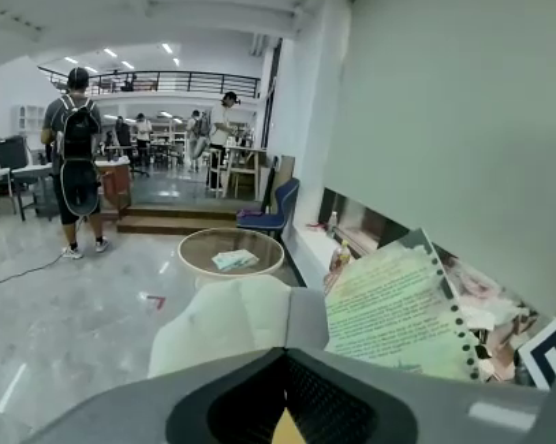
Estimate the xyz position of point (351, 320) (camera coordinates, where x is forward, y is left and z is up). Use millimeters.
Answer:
(248, -100, -132)

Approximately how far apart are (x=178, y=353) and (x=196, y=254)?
0.561 meters

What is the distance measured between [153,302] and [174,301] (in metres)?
0.140

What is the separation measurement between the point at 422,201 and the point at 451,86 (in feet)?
1.673

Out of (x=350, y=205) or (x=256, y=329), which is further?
(x=350, y=205)

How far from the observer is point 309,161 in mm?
1775

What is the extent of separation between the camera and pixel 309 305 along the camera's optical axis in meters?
0.845

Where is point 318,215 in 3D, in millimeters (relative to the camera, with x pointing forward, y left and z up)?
(1927, -386, 68)

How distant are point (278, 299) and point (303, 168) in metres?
1.255

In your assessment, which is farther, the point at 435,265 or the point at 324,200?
the point at 324,200

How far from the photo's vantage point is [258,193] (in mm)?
3031

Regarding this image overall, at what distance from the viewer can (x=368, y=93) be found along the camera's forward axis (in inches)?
47.06

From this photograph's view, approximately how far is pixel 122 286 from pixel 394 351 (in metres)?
1.732

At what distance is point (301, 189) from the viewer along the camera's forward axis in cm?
183.2

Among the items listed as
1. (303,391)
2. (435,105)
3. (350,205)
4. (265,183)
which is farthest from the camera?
(265,183)

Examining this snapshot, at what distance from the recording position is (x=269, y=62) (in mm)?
5143

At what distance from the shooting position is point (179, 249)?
3.464ft

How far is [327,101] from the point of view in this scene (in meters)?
1.643

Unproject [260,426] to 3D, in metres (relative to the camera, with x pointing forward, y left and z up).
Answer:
(0.068, 0.009, -0.094)

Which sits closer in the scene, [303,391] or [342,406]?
[342,406]

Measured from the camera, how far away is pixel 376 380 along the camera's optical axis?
60 mm

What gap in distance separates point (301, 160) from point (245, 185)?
1.642m

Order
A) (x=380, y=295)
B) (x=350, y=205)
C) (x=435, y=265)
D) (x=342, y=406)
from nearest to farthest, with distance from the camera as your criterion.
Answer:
1. (x=342, y=406)
2. (x=435, y=265)
3. (x=380, y=295)
4. (x=350, y=205)
